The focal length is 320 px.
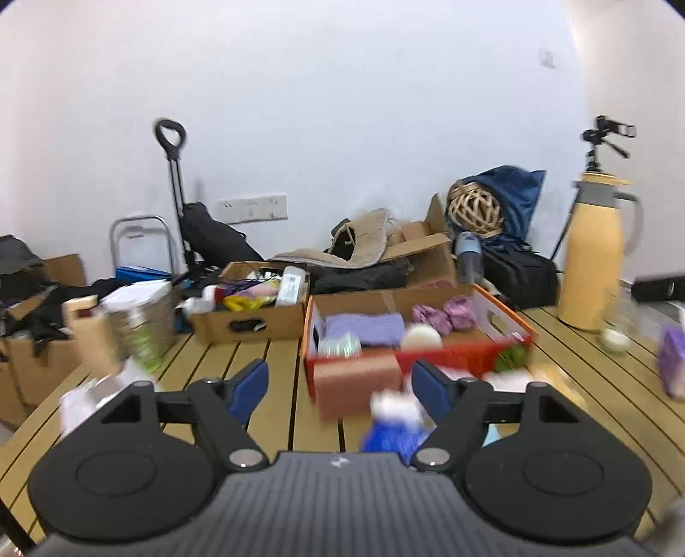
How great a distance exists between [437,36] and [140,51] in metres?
1.160

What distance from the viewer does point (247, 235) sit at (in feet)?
3.599

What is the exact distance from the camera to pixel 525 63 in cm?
92.6

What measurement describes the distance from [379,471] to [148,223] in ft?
4.155

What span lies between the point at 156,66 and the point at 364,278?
3.726 ft

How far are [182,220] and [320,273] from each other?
46.4 centimetres

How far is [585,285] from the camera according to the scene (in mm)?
479

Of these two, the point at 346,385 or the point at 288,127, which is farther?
the point at 288,127

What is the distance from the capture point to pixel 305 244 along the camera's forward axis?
3.678 feet

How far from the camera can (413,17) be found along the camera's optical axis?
2.841 feet

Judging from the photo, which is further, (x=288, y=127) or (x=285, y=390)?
(x=288, y=127)

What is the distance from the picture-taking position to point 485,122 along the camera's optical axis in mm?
1011

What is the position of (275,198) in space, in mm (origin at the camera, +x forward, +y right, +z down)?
(1066, -227, -305)

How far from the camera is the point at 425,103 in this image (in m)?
0.984

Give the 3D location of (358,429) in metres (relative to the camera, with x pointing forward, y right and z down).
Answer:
(0.344, 0.020, 0.165)

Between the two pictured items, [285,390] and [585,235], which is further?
[585,235]

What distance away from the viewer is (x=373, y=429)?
0.311 m

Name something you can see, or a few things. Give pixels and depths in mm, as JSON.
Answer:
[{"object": "tall yellow thermos", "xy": [593, 253], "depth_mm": 452}, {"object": "green bottle", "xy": [144, 339], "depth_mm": 458}, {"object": "orange-rimmed cardboard box", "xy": [505, 315], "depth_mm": 467}, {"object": "folded lilac cloth", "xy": [364, 328], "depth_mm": 537}, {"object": "pink satin scrunchie", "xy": [443, 315], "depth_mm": 536}, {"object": "white ball", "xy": [422, 336], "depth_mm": 440}]
